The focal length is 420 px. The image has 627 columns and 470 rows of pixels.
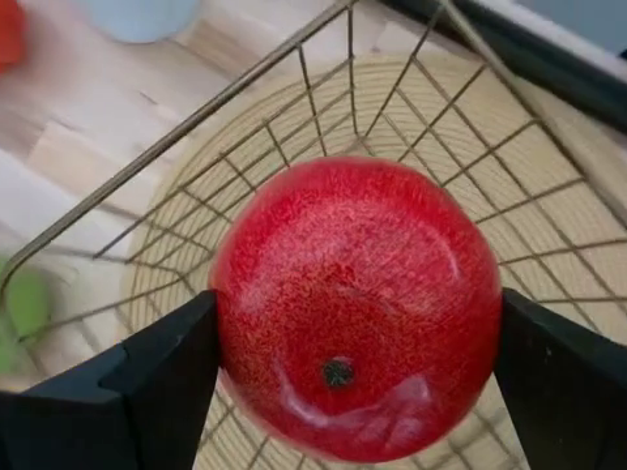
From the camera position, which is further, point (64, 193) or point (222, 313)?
point (64, 193)

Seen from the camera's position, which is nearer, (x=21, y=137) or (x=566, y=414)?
(x=566, y=414)

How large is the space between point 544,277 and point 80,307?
1.027ft

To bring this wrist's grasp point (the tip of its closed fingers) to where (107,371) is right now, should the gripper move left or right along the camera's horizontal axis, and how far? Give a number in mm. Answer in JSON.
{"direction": "left", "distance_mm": 40}

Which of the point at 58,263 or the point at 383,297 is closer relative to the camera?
the point at 383,297

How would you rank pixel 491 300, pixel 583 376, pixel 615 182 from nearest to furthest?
pixel 583 376 < pixel 491 300 < pixel 615 182

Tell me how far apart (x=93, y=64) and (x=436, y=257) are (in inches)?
12.25

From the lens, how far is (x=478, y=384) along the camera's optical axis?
0.301 feet

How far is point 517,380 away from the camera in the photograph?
8.5cm

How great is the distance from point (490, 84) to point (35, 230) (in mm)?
332

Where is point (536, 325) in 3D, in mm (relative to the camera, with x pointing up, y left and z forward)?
(-17, -43, 82)

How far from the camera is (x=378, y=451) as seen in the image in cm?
9.0

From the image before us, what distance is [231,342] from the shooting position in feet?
0.305

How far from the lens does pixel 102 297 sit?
0.948 feet

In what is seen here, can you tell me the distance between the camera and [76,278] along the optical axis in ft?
0.953

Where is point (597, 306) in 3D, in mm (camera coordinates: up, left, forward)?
(-46, -184, 276)

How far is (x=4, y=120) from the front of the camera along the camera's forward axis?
30.1 cm

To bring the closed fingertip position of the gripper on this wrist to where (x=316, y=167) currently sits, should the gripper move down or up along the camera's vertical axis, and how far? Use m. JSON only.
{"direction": "up", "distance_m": 0.035}

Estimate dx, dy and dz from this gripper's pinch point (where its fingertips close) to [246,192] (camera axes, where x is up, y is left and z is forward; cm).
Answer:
(4.8, 5.4, 18.1)

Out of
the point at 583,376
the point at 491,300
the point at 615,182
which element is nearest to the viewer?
the point at 583,376

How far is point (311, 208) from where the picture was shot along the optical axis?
0.091 m

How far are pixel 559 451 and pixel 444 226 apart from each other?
45 millimetres

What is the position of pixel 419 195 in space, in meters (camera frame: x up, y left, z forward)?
(0.009, -0.023, 0.093)

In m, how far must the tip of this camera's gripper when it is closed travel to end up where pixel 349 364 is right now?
0.024

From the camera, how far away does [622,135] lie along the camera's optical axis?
0.281m

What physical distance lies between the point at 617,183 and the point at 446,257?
0.850 feet

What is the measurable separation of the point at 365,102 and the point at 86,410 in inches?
10.76
